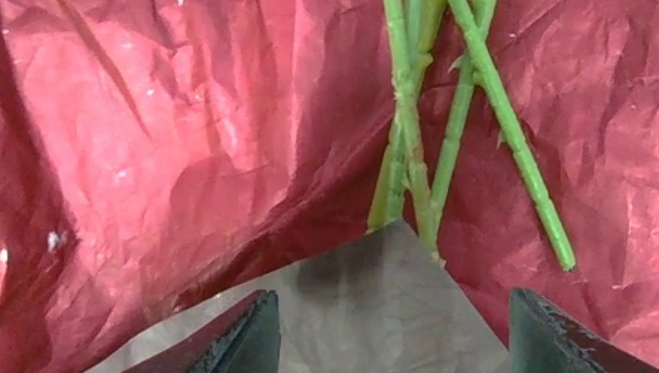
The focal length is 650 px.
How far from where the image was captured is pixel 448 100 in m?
0.19

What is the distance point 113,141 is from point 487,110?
0.13 m

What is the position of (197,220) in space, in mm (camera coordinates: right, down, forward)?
(-44, 12, 224)

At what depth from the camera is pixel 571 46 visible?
0.578 ft

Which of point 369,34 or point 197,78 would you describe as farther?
point 197,78

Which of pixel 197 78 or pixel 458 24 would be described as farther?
pixel 197 78

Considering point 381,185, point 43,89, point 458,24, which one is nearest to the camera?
point 458,24

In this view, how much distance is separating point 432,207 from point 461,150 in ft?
0.06

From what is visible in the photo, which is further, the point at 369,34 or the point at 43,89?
the point at 43,89

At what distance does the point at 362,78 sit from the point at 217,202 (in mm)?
65

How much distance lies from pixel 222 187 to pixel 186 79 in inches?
1.43

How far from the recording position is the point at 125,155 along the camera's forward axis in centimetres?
22.9

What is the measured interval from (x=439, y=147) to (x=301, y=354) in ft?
0.24

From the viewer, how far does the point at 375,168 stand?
0.654 feet

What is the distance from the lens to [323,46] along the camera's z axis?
196mm

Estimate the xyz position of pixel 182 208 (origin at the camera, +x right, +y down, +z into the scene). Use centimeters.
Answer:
(-4.9, 0.8, 22.5)

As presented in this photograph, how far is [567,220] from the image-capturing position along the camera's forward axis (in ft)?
0.61

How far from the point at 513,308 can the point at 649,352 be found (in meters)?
0.08

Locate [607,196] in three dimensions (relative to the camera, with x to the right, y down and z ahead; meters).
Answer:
(0.082, 0.003, 0.182)

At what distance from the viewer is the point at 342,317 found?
18.6 cm

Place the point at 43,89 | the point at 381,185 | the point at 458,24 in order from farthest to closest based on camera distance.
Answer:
1. the point at 43,89
2. the point at 381,185
3. the point at 458,24

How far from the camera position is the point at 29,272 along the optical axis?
0.23 meters

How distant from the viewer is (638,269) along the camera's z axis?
0.604 ft
